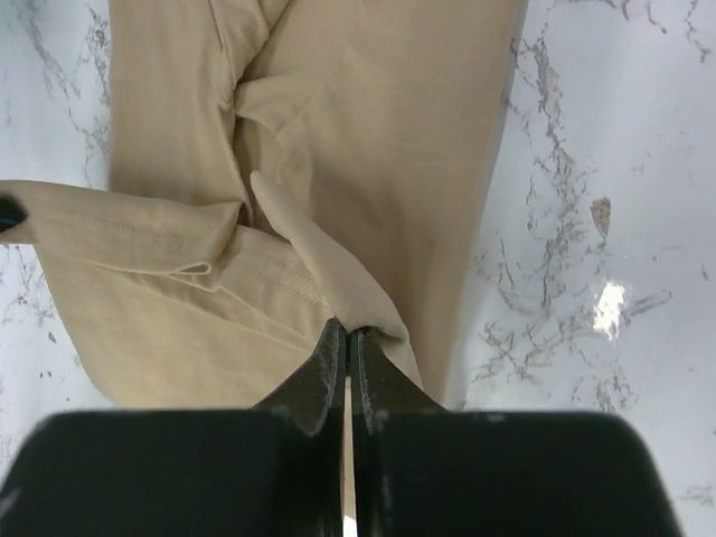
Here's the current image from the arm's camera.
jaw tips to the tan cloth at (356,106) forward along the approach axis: 11.1 centimeters
